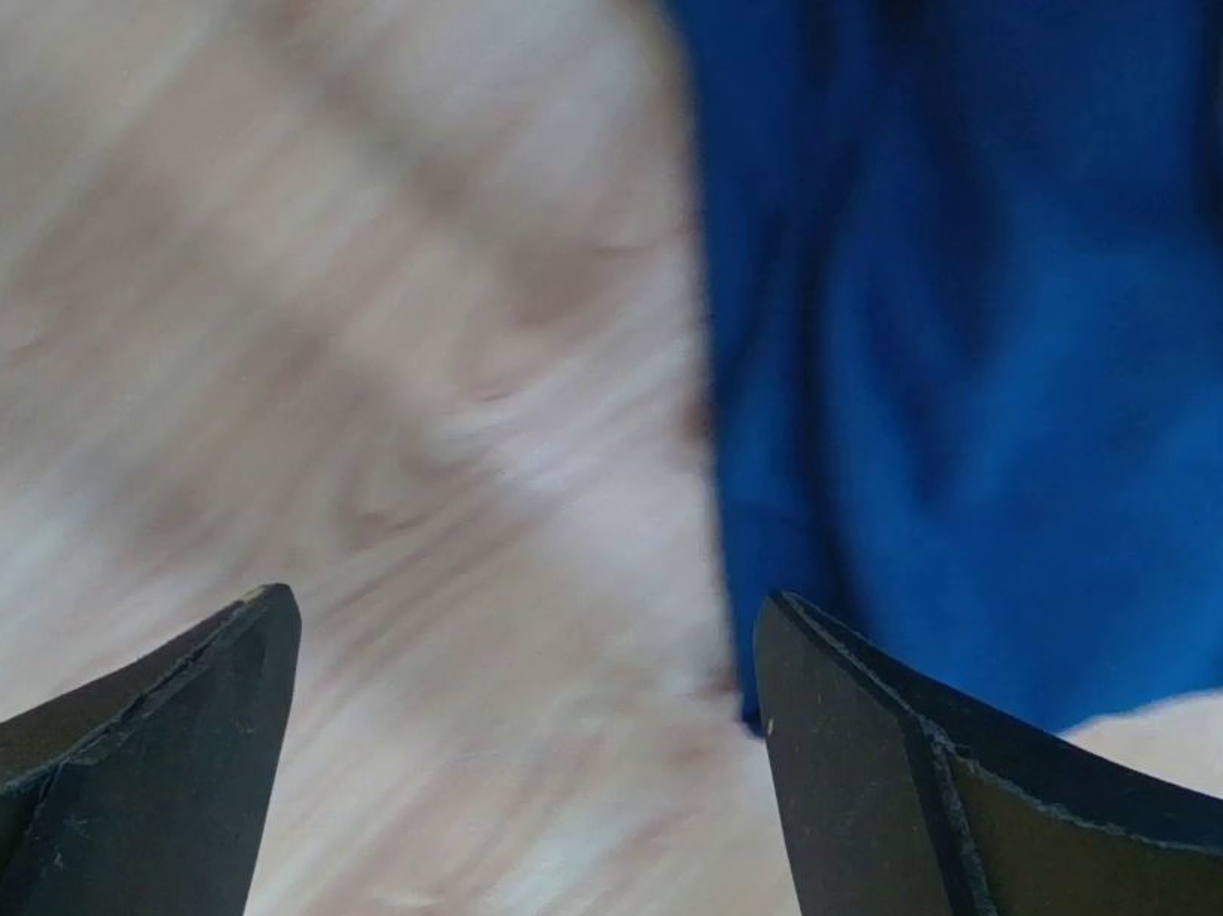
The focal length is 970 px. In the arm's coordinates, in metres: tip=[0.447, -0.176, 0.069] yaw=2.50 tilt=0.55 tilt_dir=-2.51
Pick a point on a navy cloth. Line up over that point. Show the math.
Navy cloth: pixel (1038, 471)
Where the gripper would land: (478, 495)
Gap right in the picture ≈ 0.122 m
Gap up in the picture ≈ 0.004 m
Picture right, in the arm's axes = (cos(yaw), sin(yaw)) = (cos(2.50), sin(2.50)) = (-0.801, 0.598)
Picture up, in the arm's axes = (-sin(yaw), cos(yaw)) = (-0.598, -0.801)
Move = gap right × picture right + gap up × picture up = 0.122 × (-0.801, 0.598) + 0.004 × (-0.598, -0.801) = (-0.100, 0.070) m
New position = tip + move = (0.447, -0.176) + (-0.100, 0.070) = (0.347, -0.106) m
Distance to move = √((-0.100)² + 0.070²) = 0.122 m
Lined up to begin with (within 0.02 m)? 0.122 ≥ 0.02, so no
